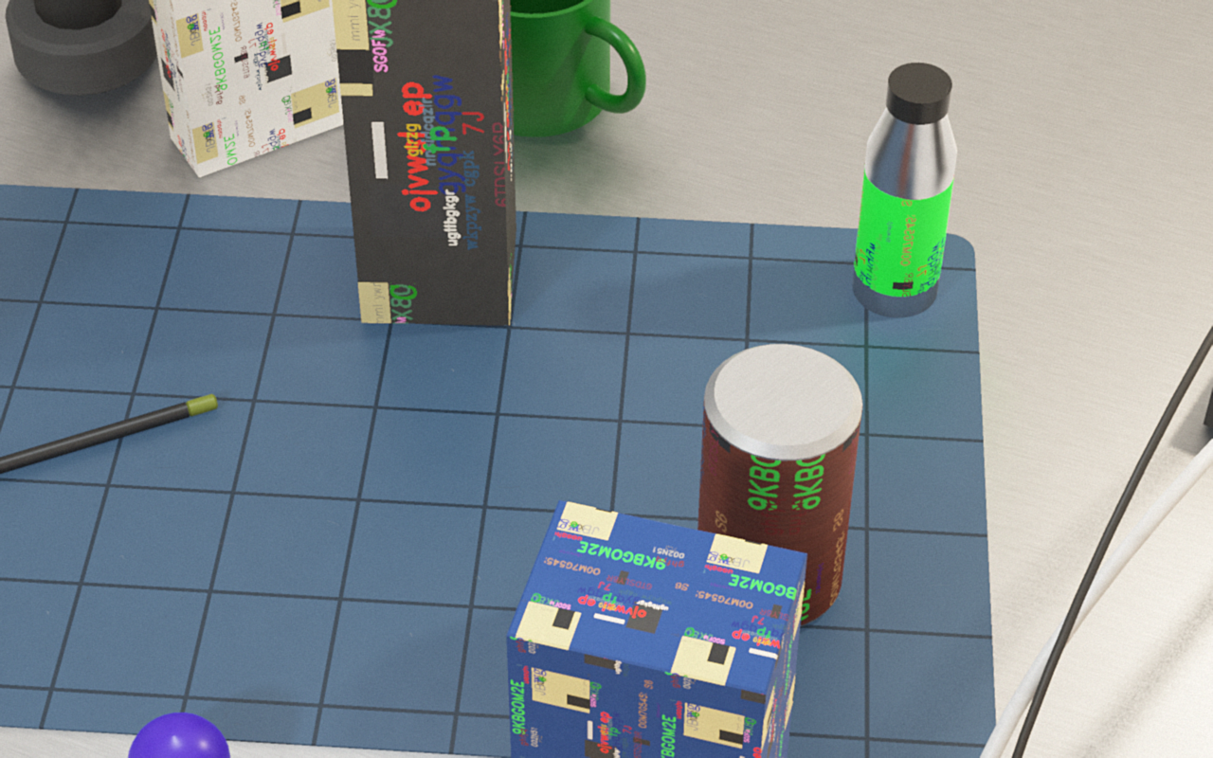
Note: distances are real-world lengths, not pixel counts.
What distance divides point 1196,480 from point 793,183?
423mm

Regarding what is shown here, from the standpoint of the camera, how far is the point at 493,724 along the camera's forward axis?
1075 millimetres

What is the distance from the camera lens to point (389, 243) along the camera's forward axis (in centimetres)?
120.2

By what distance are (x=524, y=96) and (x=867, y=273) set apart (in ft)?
0.709

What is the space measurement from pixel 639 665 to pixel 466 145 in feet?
1.157

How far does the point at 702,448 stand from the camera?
1.062m

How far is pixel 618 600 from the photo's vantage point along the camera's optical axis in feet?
2.959

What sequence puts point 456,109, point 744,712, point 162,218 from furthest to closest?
point 162,218
point 456,109
point 744,712

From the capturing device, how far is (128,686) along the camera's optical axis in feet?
3.570

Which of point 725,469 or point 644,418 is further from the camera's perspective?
point 644,418

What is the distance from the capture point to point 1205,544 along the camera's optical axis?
1.149 meters

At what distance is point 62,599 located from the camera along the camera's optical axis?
44.14 inches

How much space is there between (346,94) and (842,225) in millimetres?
293

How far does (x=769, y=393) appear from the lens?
104.3cm

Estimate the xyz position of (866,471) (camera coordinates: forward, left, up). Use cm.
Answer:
(117.7, -12.2, -4.3)

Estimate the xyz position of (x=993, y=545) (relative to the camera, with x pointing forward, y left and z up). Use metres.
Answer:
(1.148, -0.178, -0.076)

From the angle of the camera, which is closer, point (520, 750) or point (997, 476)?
point (520, 750)
